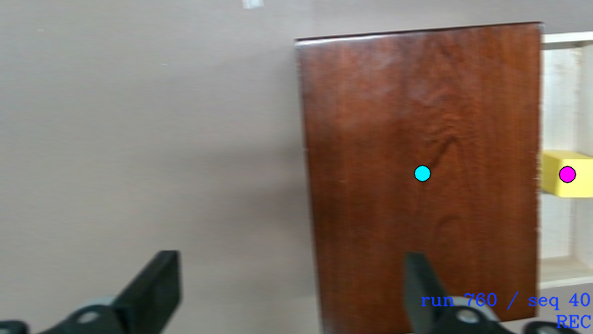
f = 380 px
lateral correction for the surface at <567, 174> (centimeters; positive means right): 31.5
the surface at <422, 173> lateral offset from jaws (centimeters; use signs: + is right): 12.3
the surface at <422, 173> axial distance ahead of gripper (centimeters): 24.3
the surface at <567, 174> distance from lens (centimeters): 45.9
